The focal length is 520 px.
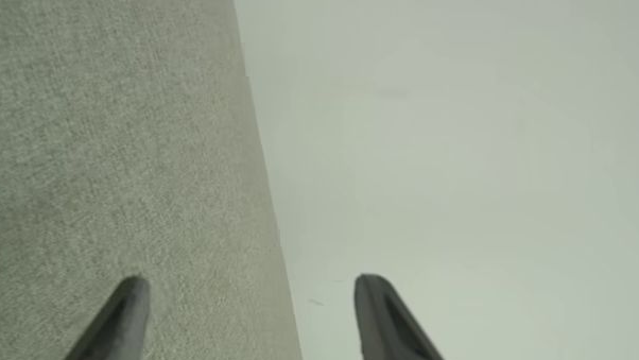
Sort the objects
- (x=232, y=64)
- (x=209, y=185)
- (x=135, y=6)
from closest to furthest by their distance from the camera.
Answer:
(x=135, y=6) < (x=209, y=185) < (x=232, y=64)

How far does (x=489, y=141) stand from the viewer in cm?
60.7

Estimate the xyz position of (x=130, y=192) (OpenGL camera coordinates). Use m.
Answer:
(-0.068, -0.004, -0.180)

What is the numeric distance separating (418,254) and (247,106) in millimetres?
360

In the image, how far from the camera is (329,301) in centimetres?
68.0

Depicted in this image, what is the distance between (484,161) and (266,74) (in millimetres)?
262

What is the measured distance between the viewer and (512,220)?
24.91 inches

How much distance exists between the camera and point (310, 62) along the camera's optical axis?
587 mm

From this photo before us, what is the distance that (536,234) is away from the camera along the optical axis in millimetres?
636

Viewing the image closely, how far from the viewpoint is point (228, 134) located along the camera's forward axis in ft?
0.99

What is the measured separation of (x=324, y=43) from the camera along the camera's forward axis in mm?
581

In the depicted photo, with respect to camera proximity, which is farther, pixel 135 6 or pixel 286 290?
pixel 286 290

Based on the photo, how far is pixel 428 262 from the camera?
654 mm

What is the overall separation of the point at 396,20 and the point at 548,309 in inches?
15.55

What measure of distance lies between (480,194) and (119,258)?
522mm

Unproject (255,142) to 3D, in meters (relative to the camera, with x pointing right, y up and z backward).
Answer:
(-0.046, 0.026, -0.373)

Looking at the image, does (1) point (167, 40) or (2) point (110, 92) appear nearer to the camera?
(2) point (110, 92)

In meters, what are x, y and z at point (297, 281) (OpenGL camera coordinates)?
(-0.028, -0.134, -0.669)

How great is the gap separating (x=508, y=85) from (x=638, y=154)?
0.16 metres

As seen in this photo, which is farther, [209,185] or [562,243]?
[562,243]

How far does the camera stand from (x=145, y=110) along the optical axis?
20.1 cm

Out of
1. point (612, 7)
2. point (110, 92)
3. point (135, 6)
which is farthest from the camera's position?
point (612, 7)

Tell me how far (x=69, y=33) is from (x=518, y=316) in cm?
64.5
